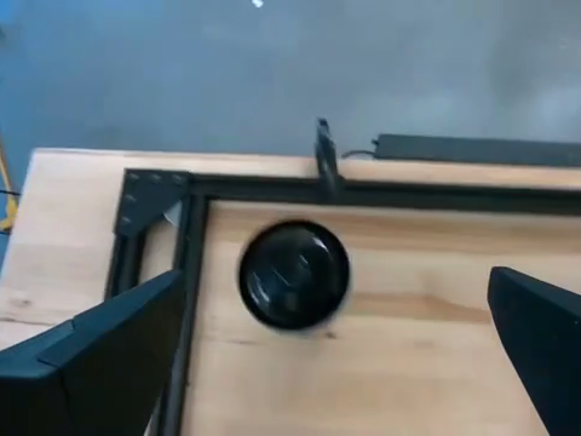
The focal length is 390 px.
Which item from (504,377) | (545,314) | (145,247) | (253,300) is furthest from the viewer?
(145,247)

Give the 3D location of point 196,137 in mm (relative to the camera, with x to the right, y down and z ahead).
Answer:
(-318, -274, 1347)

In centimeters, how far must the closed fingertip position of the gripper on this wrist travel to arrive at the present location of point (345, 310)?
22.7

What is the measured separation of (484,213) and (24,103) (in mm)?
1656

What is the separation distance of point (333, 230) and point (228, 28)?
53.08 inches

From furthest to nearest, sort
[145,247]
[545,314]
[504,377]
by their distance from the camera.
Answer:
1. [145,247]
2. [504,377]
3. [545,314]

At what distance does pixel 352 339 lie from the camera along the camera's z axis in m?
0.319

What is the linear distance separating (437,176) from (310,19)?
129.3 centimetres

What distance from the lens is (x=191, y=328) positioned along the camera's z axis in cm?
33.0

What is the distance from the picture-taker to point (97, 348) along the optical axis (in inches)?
2.66

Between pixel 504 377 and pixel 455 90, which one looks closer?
pixel 504 377

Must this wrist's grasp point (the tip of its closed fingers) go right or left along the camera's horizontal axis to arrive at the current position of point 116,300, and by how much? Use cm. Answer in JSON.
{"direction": "left", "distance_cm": 5.0}

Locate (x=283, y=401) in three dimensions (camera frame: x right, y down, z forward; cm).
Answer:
(-0.5, 14.6, 31.1)

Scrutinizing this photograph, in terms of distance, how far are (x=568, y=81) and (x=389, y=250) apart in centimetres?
135.8

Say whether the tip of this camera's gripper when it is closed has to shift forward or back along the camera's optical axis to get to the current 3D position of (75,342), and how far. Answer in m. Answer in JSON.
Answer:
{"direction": "back", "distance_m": 0.043}

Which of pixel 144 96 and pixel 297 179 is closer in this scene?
pixel 297 179

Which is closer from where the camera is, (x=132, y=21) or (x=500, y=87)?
(x=500, y=87)

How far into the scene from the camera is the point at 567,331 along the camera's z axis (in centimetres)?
7.6

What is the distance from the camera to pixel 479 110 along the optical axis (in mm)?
1278

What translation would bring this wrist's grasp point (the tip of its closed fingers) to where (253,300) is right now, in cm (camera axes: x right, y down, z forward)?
(-3.0, 1.9, 7.5)

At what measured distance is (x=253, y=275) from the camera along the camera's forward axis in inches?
7.34

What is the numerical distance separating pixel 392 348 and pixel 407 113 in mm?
1126

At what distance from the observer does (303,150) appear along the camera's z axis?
129.4 cm

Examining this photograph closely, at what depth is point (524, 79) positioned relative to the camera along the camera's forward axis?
4.251 feet

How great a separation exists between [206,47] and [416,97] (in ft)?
2.547

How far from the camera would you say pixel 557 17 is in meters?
1.353

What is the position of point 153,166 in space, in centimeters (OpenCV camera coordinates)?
(-13.0, -4.9, 37.6)
